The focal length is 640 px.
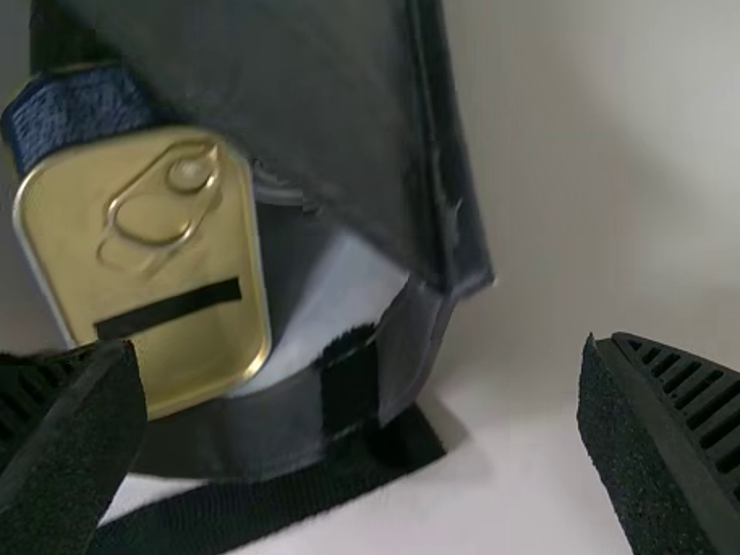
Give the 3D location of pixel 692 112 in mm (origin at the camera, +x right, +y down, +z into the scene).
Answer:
(89, -45, 172)

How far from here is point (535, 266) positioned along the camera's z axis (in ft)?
0.590

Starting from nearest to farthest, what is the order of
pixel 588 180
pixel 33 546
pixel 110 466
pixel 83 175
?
pixel 33 546 → pixel 110 466 → pixel 83 175 → pixel 588 180

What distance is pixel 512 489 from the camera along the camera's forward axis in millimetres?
162

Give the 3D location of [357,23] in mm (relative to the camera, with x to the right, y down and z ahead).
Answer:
(-2, -47, 120)

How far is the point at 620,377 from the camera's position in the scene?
0.097m

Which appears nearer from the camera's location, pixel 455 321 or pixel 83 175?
pixel 83 175

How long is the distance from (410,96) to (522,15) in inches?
4.27

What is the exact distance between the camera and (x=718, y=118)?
0.549ft

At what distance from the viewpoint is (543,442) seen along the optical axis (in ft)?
0.531

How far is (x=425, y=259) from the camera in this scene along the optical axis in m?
0.111

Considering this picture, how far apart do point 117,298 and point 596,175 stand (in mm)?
139

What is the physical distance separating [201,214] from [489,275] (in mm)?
92

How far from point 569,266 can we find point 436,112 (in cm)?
6.9

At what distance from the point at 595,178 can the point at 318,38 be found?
4.08 inches

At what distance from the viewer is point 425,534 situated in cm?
17.0

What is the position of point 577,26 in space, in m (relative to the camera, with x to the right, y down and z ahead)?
(0.065, -0.079, 0.200)

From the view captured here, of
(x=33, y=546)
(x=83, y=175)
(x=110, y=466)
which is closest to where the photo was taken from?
(x=33, y=546)

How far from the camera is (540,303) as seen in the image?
175 mm

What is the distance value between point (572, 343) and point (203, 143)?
0.108m

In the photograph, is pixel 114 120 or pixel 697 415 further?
pixel 114 120

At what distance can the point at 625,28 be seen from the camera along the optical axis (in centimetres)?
19.1

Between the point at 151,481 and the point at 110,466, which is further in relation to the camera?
the point at 151,481
